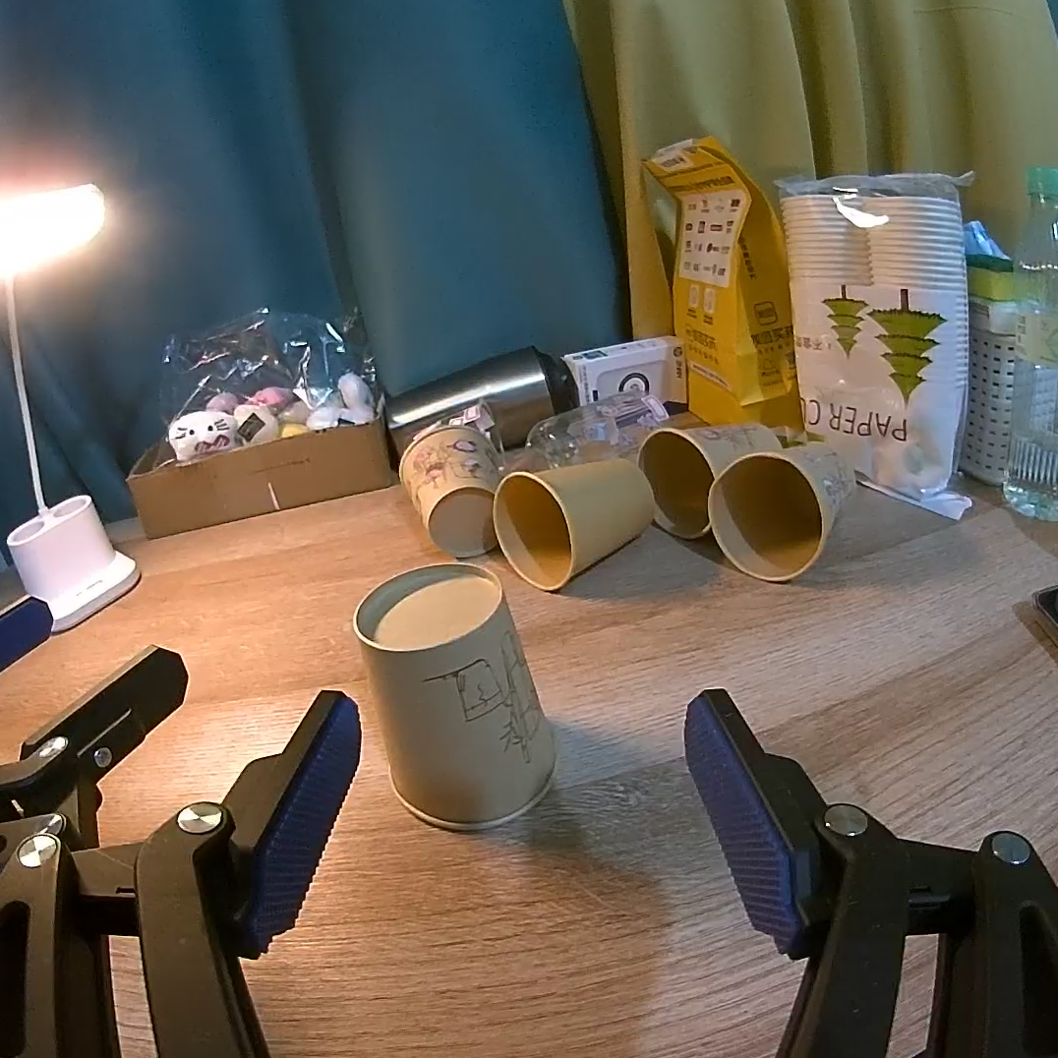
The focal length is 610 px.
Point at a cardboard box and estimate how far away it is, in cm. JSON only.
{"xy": [282, 474], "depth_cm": 52.6}
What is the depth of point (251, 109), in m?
0.456
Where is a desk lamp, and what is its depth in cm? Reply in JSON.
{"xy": [64, 554], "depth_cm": 41.0}
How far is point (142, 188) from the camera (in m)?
0.446
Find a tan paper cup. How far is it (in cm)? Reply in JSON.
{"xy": [468, 735], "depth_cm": 20.2}
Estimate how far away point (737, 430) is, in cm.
38.4
